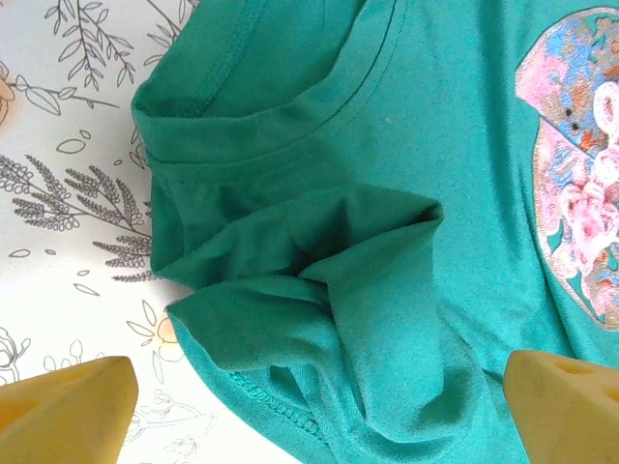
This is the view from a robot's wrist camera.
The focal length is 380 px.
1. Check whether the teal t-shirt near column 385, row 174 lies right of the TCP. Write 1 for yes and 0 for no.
1
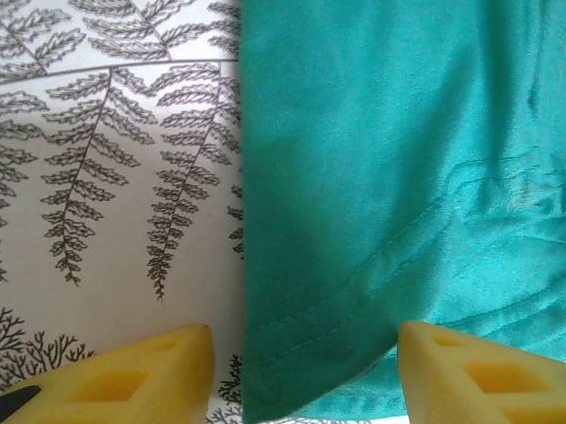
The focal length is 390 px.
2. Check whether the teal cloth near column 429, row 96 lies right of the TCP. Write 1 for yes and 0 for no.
1
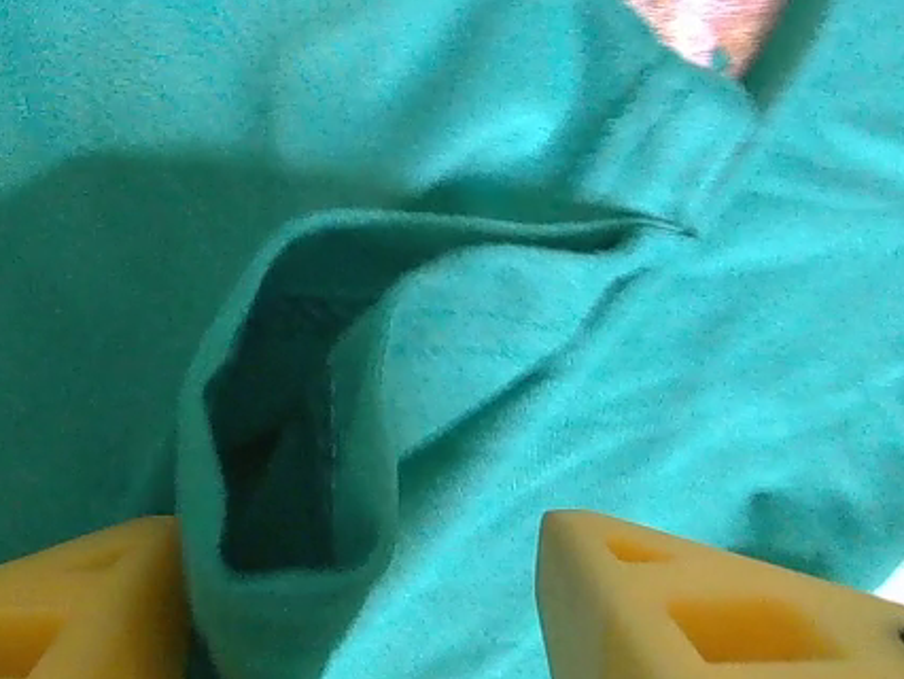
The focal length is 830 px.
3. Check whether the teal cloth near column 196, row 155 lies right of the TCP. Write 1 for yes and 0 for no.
0
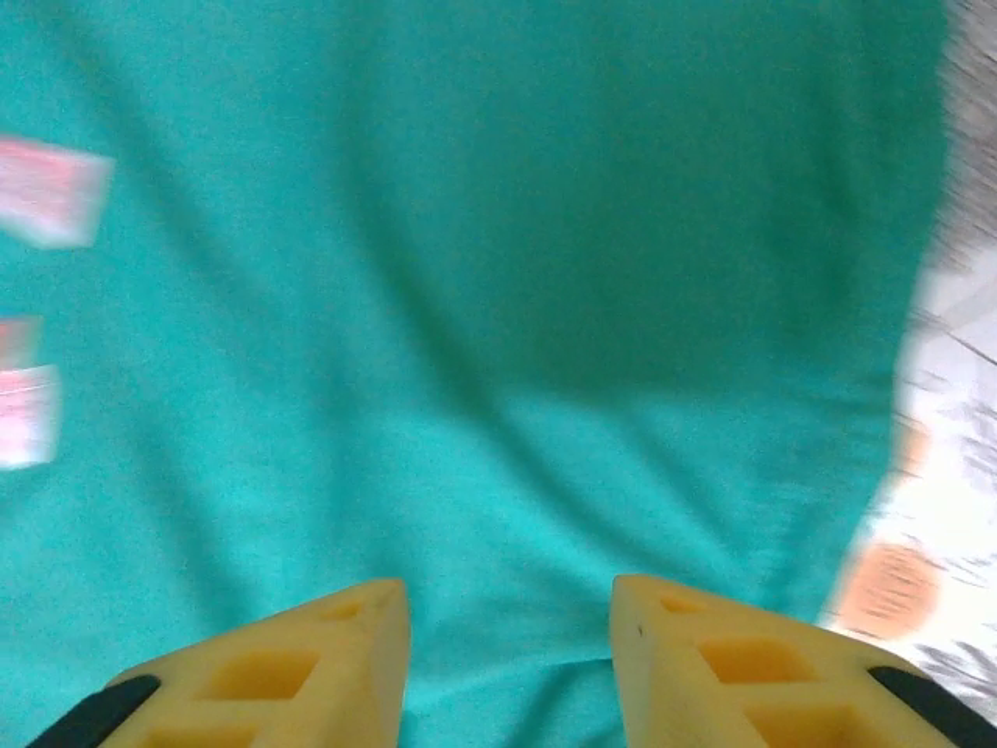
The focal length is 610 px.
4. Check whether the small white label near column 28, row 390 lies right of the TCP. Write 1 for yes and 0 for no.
0
